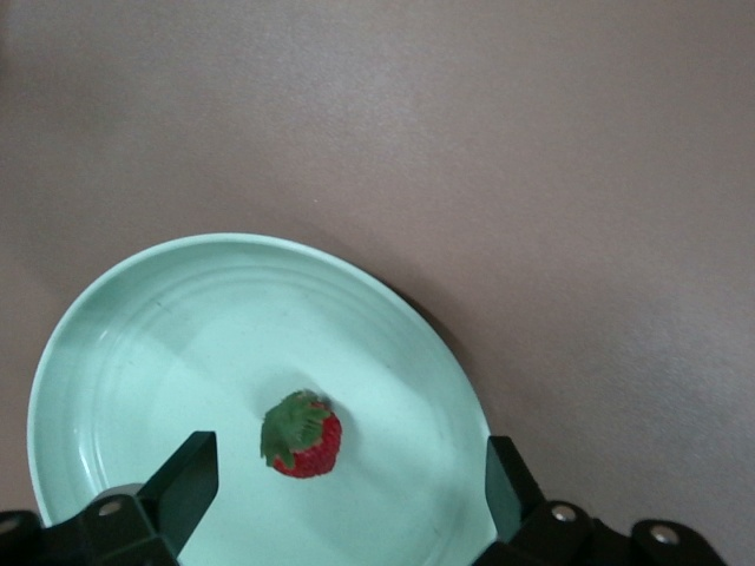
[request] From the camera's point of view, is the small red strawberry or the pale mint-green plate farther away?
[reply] The pale mint-green plate
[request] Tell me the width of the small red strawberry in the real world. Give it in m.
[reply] 0.033 m
